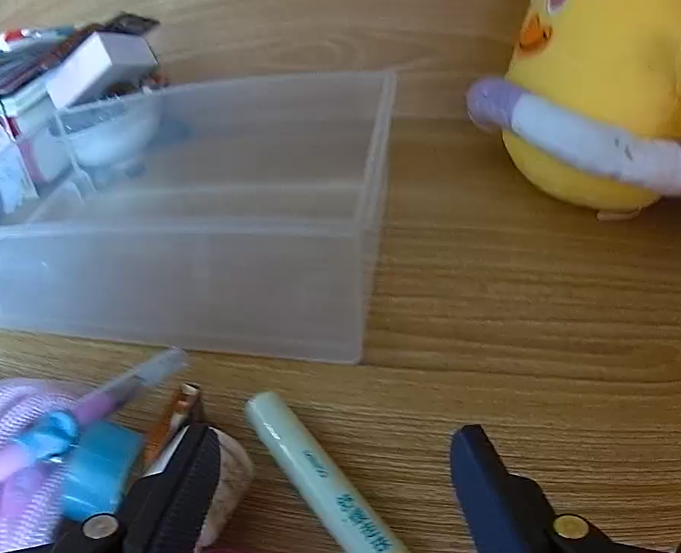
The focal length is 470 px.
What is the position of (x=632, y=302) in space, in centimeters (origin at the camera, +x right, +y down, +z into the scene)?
(14.7, 1.0, 20.2)

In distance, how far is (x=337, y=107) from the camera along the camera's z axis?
0.271 metres

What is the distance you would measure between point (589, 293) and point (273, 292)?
154 mm

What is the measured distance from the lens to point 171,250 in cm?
15.9

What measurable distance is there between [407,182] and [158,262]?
184 millimetres

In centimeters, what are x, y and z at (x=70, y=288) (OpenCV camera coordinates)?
(-12.3, 0.3, 18.7)

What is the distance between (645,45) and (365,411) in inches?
8.27

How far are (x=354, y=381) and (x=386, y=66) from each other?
27.2 centimetres

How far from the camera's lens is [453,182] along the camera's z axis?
29.6cm

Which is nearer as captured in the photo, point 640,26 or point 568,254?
point 640,26

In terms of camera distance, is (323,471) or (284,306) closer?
(323,471)

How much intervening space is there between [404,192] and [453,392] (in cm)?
15.2

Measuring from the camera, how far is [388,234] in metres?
0.259

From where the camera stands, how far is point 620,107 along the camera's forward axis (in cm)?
18.2

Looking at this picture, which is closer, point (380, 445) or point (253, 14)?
point (380, 445)

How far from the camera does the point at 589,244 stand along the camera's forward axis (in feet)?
0.783

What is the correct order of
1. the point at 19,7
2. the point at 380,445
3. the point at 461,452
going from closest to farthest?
the point at 461,452 → the point at 380,445 → the point at 19,7

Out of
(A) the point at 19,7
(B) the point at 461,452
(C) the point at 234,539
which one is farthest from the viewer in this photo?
(A) the point at 19,7

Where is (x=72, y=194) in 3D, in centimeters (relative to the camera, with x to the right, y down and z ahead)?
(-20.8, -6.8, 31.9)

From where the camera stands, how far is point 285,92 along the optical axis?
269 millimetres

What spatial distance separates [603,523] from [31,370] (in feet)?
0.885

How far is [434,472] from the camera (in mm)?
152

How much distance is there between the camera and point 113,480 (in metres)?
0.122
